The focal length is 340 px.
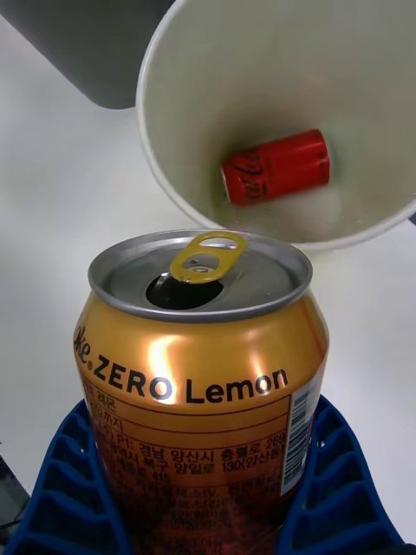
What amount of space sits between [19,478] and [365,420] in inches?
18.00

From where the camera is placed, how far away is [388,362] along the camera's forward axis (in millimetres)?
398

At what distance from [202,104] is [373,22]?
0.459 feet

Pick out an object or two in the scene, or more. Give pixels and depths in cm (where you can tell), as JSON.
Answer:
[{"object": "can", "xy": [200, 372]}, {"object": "cup", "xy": [172, 130], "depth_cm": 27.1}]

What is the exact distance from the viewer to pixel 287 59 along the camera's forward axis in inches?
11.69

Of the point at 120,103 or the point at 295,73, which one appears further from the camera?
the point at 120,103

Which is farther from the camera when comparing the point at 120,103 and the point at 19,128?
the point at 19,128

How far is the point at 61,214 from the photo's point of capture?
49.7 centimetres

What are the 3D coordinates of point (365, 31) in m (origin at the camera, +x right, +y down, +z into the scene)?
(0.118, -0.183, 0.248)

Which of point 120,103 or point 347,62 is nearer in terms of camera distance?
point 347,62

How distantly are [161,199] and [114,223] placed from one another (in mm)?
75

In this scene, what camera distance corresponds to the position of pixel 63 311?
18.77 inches

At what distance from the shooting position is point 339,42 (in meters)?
0.266

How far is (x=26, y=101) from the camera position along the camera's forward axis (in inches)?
20.90

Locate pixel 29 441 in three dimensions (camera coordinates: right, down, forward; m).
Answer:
(-0.239, 0.222, 0.462)

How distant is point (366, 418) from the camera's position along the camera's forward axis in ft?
1.296

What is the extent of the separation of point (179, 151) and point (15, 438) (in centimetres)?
44.5

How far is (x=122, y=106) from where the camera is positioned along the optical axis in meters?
0.486
